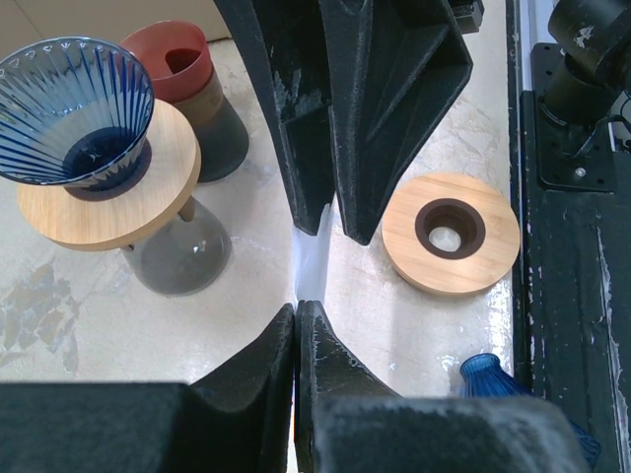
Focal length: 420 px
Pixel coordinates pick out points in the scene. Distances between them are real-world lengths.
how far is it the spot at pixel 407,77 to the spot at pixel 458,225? 0.269 meters
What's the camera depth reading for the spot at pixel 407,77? 0.143 meters
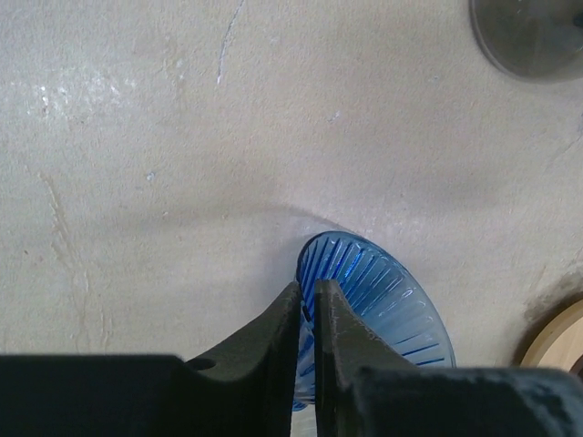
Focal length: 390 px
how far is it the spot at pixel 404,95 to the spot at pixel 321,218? 0.076 meters
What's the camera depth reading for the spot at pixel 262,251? 0.208 meters
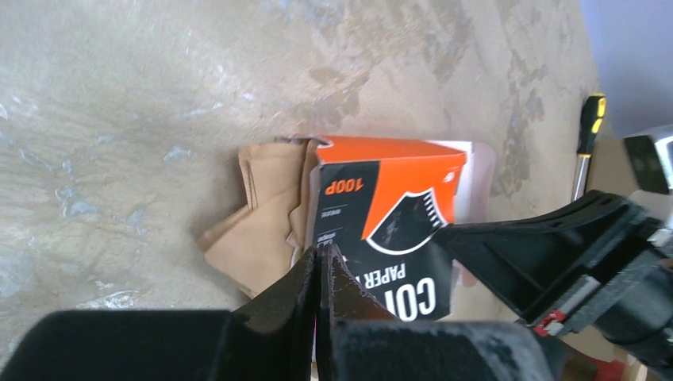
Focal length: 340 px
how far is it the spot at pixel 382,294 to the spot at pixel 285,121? 0.132 meters
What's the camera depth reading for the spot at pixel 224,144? 0.191 meters
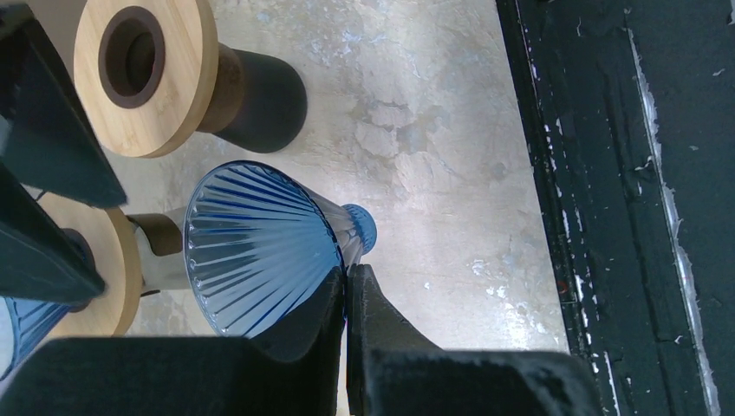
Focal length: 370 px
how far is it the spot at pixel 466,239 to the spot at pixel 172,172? 0.333 meters
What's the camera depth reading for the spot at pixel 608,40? 0.248 meters
